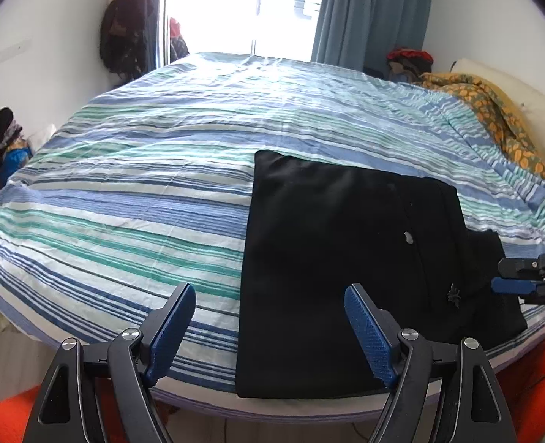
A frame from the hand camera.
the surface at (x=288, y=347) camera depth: 0.15 m
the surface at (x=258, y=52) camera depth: 2.17 m
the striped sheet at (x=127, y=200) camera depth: 0.25 m
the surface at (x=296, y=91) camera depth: 0.71 m
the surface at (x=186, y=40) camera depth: 2.27 m
